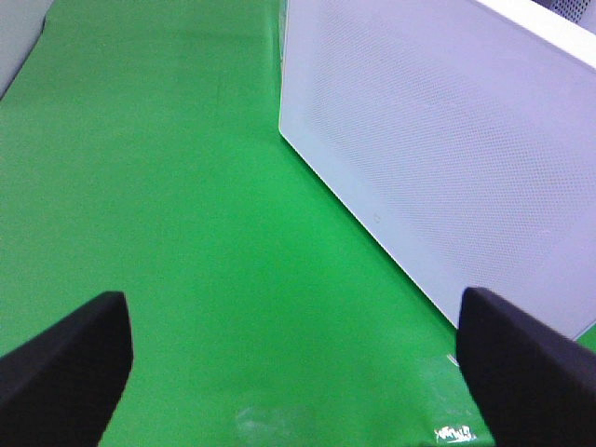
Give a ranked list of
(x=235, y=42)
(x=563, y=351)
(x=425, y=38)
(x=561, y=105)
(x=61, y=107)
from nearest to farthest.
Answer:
(x=563, y=351), (x=561, y=105), (x=425, y=38), (x=61, y=107), (x=235, y=42)

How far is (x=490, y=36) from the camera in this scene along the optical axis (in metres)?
0.264

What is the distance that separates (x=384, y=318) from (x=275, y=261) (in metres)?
0.115

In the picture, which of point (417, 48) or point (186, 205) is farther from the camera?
point (186, 205)

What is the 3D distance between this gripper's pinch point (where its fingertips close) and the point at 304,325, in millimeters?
294

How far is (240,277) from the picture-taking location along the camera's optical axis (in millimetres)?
430

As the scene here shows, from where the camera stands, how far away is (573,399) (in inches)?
3.01

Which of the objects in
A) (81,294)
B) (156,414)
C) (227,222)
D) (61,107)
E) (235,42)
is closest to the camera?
(156,414)

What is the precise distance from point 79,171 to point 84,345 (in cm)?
45.2

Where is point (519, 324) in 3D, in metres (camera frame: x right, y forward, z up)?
(0.047, 0.097, -0.025)

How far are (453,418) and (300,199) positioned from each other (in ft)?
0.819

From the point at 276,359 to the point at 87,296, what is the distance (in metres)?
0.175

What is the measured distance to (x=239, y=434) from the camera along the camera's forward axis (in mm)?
344

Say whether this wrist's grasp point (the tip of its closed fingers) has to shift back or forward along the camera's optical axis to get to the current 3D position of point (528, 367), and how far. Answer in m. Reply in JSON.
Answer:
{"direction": "back", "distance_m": 0.030}

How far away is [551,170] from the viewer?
0.264 meters

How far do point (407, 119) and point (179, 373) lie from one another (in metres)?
0.268

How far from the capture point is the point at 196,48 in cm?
67.4

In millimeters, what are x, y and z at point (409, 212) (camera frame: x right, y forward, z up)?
(97, 394, -8)

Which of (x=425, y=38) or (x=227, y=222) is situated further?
(x=227, y=222)

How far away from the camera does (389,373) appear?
38.3cm

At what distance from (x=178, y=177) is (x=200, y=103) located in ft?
0.431

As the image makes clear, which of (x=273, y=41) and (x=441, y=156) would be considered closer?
(x=441, y=156)

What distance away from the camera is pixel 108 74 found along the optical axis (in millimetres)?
616

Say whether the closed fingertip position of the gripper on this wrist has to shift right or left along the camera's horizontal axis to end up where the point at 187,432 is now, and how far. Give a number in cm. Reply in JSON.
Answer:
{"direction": "left", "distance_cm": 8.0}

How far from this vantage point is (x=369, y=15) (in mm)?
342

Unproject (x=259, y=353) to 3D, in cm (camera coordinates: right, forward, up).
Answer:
(-3.1, 38.5, -12.5)

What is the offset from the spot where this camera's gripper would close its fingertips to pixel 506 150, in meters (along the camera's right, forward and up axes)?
(0.129, 0.165, 0.064)
